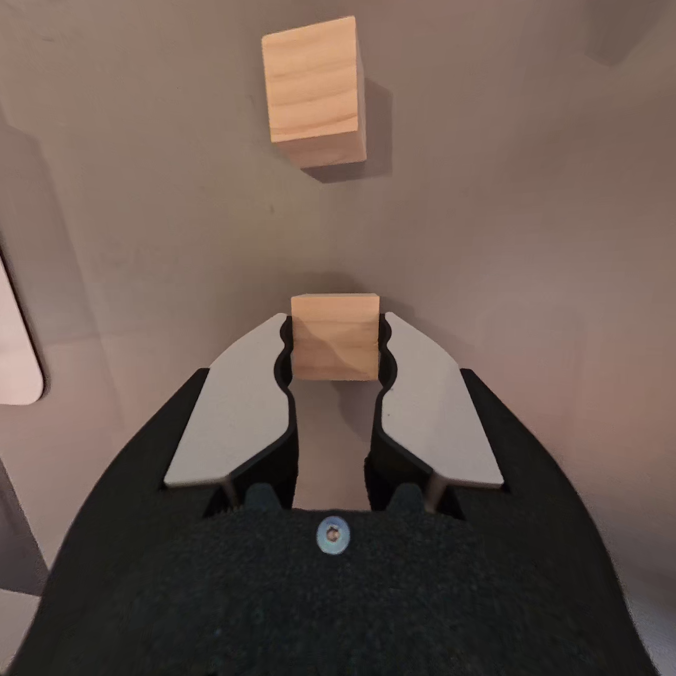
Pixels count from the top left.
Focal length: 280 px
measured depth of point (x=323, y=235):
17 cm
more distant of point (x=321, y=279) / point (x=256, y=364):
point (x=321, y=279)
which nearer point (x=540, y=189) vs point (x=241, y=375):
point (x=241, y=375)
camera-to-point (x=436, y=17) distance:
13 cm
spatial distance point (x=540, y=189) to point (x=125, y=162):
24 cm
